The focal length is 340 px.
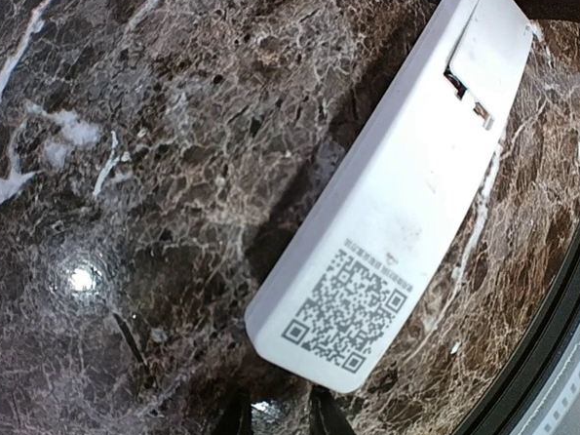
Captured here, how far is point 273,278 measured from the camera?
0.08 metres

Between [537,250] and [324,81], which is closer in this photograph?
[324,81]

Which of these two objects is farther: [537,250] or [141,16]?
[537,250]

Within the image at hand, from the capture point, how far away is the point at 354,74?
0.10 m

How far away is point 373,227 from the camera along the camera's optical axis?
3.12 inches

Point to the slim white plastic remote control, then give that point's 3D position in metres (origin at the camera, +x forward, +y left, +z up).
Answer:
(400,212), at (0.081, -0.028, 0.001)

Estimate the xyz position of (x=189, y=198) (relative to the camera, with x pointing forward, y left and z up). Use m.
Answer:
(0.088, 0.027, 0.005)

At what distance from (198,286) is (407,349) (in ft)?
0.26

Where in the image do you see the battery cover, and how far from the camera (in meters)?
(487, 46), 0.086 meters

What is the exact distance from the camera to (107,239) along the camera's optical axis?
0.271 feet

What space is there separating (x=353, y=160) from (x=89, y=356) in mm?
96

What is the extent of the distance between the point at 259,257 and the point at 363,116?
0.05 metres

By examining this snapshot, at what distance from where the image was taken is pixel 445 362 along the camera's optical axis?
11.8 centimetres

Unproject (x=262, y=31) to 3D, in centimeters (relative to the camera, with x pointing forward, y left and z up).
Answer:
(8.9, 0.8, 5.5)

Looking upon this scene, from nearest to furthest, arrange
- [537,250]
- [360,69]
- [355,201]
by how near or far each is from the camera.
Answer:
[355,201], [360,69], [537,250]

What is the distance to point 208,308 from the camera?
9.2cm

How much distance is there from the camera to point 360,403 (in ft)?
0.35

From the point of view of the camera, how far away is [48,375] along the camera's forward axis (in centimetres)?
7.9

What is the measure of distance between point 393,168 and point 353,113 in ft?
0.09
